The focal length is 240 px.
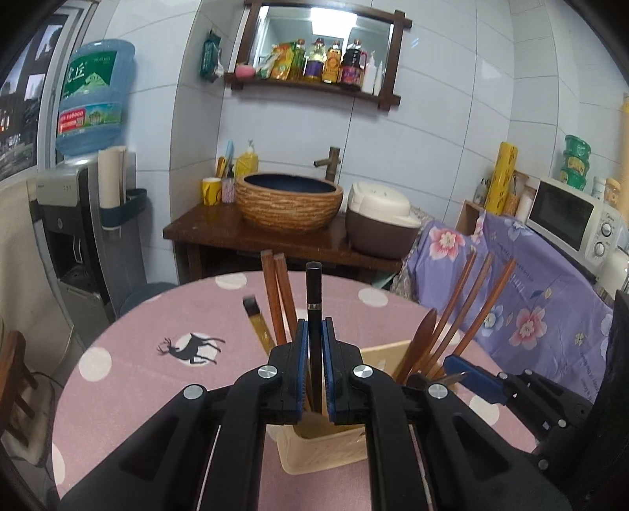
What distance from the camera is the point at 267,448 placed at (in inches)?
8.69

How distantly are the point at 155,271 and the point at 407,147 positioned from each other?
1.24m

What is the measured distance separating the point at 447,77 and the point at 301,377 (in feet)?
4.41

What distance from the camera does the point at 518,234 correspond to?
2.299ft

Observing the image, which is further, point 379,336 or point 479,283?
point 379,336

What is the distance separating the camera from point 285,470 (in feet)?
0.65

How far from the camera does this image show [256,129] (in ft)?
3.08

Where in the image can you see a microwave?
(569,220)

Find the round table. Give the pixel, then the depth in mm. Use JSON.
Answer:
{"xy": [137, 374], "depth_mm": 256}

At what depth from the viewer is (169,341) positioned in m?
0.33

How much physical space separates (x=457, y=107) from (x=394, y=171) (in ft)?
1.65

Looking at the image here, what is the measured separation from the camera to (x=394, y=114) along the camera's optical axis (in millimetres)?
905

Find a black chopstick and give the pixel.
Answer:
(313, 298)

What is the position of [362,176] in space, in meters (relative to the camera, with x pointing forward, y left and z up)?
(1.055, -0.220, 0.404)

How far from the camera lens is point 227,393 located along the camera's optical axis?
72 mm

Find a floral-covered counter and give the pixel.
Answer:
[550,306]

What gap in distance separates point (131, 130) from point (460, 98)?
142.8 cm

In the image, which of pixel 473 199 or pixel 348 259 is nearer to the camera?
pixel 348 259

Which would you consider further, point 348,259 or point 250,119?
point 250,119

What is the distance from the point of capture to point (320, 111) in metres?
0.91

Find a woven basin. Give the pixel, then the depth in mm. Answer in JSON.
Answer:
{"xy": [288, 200], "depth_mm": 676}

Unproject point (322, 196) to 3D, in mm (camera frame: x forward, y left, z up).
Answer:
(710, -22, 203)

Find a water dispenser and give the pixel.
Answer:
[78,220]
